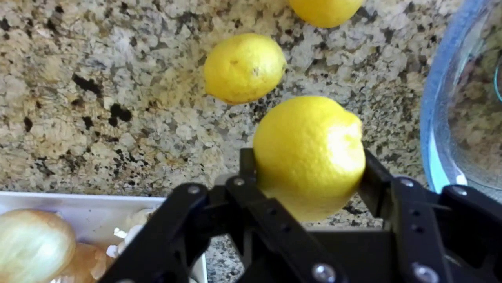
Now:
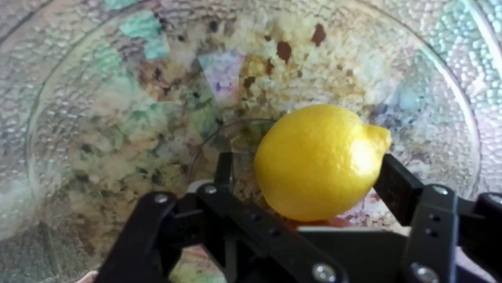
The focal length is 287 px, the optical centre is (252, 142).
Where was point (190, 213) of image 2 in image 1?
on the gripper
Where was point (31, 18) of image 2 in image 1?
out of view
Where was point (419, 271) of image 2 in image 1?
on the gripper
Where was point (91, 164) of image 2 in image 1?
[435, 51]
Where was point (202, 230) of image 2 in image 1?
on the gripper
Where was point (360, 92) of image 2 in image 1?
out of view
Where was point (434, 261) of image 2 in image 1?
on the gripper
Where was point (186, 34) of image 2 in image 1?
out of view
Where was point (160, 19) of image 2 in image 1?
out of view
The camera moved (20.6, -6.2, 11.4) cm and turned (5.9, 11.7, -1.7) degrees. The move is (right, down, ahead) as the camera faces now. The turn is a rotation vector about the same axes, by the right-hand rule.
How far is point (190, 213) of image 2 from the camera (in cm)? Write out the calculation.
Same point in image 1: it moves with the camera, so can't triangulate
Depth by eye ~ 11.2 cm
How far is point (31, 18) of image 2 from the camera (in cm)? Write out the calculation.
Same point in image 1: out of view, so can't triangulate
Depth by eye ~ 14.8 cm
